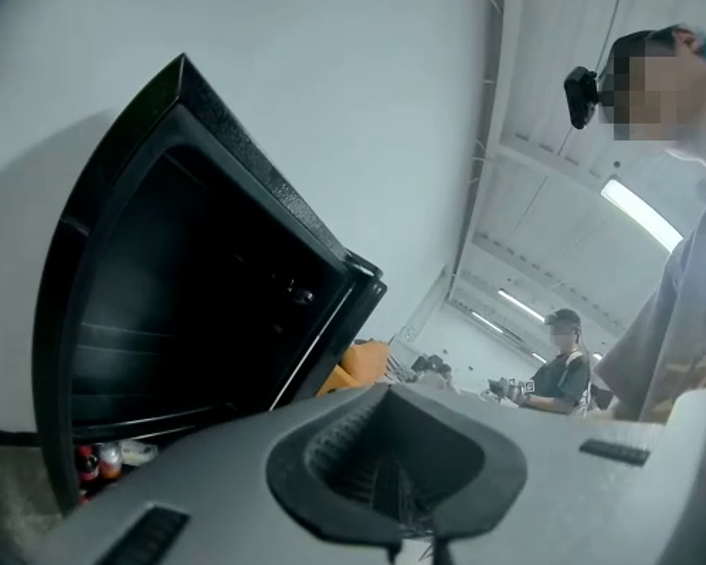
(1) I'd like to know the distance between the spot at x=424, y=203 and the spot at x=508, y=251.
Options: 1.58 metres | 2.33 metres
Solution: 2.33 metres
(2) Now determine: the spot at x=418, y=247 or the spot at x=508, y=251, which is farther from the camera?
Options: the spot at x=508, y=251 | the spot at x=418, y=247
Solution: the spot at x=508, y=251
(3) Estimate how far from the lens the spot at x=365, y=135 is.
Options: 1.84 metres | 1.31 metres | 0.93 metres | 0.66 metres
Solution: 0.66 metres
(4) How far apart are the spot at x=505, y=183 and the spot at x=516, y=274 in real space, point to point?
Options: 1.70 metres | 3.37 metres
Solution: 1.70 metres
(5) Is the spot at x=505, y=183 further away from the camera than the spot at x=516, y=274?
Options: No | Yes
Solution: No
